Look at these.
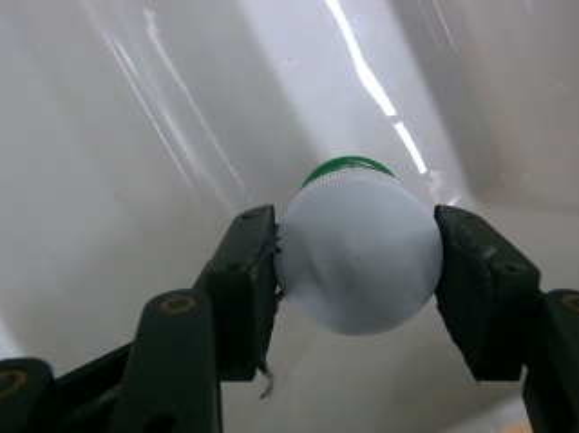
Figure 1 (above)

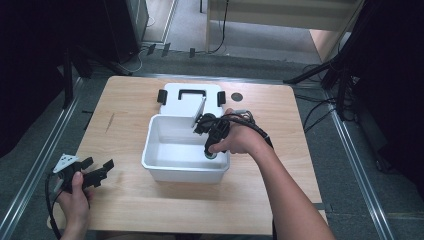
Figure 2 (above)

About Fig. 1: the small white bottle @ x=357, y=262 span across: 1.6 inches
